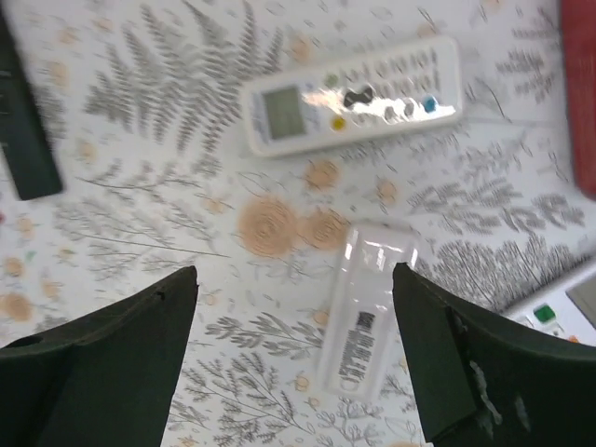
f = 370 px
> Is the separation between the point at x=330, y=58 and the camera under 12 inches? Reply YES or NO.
YES.
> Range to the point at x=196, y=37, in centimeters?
24.4
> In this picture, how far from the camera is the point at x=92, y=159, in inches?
11.0
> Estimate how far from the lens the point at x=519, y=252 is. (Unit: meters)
0.238
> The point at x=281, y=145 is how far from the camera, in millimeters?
228
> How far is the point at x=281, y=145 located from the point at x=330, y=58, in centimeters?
6.4
